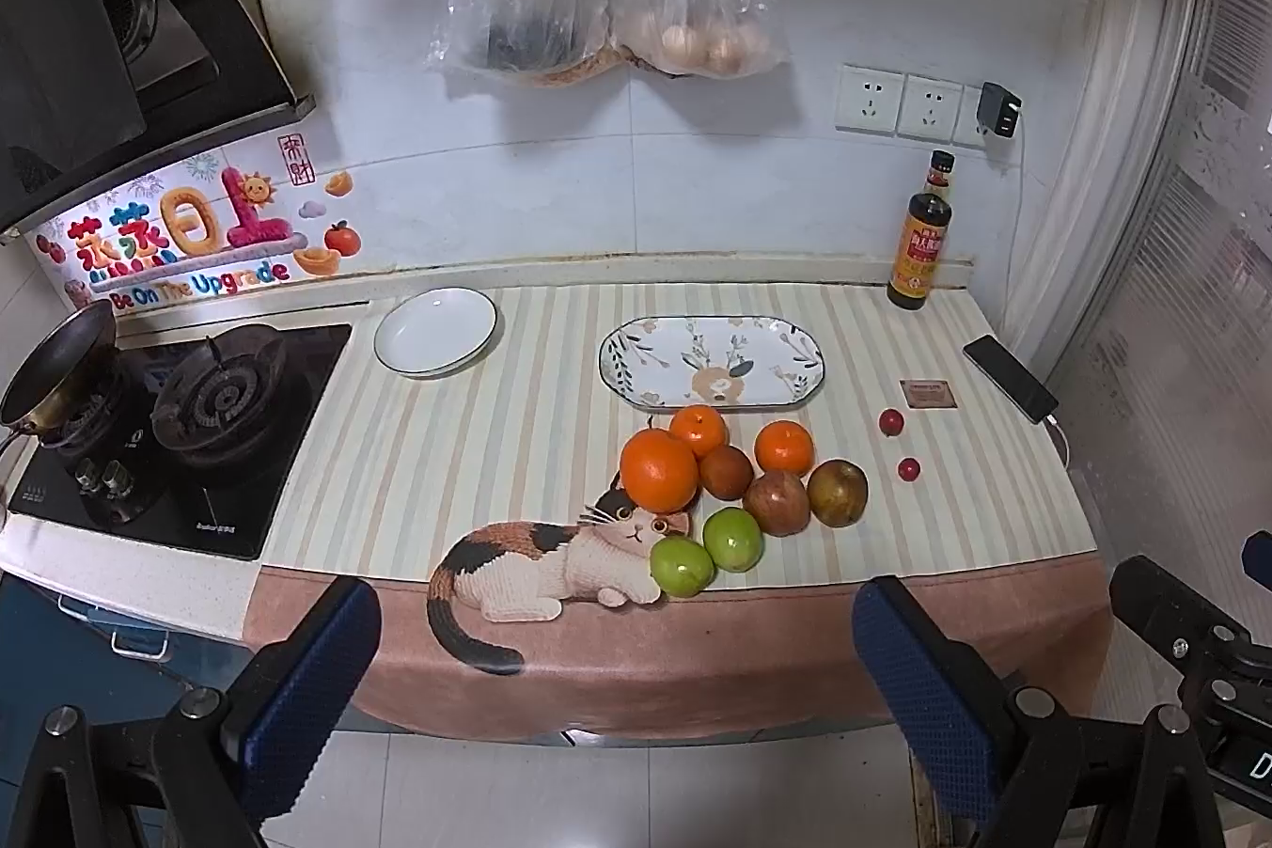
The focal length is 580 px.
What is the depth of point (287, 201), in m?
0.729
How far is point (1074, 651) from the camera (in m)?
0.486
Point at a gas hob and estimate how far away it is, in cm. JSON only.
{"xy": [220, 421], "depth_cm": 67.5}
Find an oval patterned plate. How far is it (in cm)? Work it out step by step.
Pixel: (710, 362)
Endpoints: (597, 363), (824, 363)
Size in pixels = 824 - 597 = 227 px
Actual size ~ 28.2 cm
Depth = focal length * actual size / size in pixels = 580 * 28.2 / 227 = 72.1 cm
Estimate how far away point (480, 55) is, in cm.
48.0
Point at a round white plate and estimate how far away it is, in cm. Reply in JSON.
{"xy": [435, 331], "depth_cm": 78.7}
